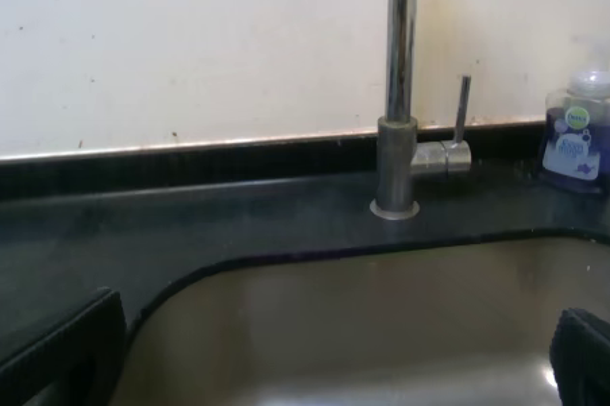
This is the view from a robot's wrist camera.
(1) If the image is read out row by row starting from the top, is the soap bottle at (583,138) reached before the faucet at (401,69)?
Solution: no
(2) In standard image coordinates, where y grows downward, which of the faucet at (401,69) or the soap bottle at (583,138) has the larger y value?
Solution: the soap bottle
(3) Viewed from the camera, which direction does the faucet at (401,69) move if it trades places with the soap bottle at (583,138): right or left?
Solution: right
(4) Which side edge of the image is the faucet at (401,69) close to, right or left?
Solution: right
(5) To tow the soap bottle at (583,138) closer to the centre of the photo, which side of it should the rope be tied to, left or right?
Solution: left
